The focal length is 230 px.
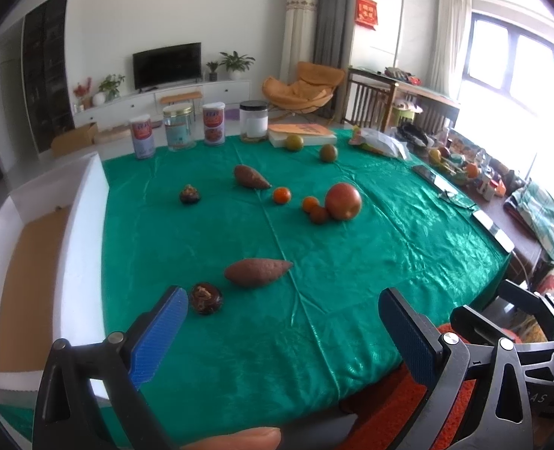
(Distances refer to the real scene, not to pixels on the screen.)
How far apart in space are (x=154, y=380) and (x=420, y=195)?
2.109 feet

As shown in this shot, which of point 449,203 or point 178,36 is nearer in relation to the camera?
point 449,203

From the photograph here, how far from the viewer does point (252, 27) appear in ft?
6.894

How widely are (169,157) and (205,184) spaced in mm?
197

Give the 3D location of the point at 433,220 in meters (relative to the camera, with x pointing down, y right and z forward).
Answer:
(-0.010, 0.352, 0.437)

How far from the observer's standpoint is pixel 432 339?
6.5cm

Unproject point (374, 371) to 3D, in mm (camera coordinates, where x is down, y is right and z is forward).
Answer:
(174, 114, 217)

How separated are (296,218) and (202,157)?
1.077ft

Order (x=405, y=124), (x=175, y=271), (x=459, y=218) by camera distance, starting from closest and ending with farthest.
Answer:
(x=175, y=271)
(x=459, y=218)
(x=405, y=124)

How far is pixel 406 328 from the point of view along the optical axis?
0.079m

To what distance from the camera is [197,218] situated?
397 mm

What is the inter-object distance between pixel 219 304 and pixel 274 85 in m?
2.213

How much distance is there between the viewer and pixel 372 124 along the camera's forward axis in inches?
79.86

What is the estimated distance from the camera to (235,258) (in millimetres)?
337

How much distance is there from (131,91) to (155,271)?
2.974 metres

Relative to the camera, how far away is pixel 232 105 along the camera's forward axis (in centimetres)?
259.8

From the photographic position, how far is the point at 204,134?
2.014 feet

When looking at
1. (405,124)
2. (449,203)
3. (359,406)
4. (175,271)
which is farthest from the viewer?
(405,124)

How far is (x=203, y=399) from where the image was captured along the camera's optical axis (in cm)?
18.6

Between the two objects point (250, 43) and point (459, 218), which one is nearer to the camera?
point (459, 218)

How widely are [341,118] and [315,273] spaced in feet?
8.391

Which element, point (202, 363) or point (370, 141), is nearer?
point (202, 363)

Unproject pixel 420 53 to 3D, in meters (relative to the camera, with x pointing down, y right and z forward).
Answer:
(-2.433, 2.031, 2.135)
